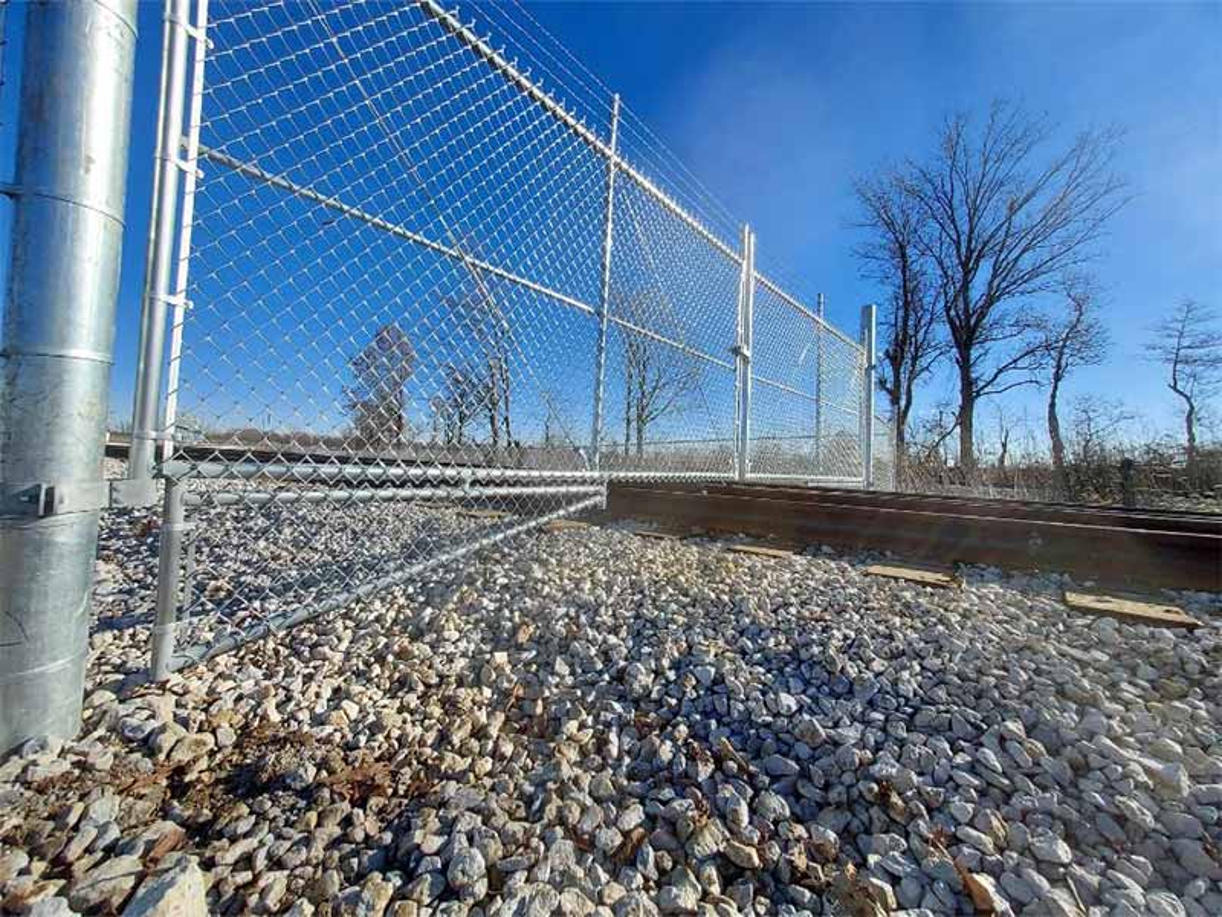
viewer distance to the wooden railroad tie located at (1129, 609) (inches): 41.8
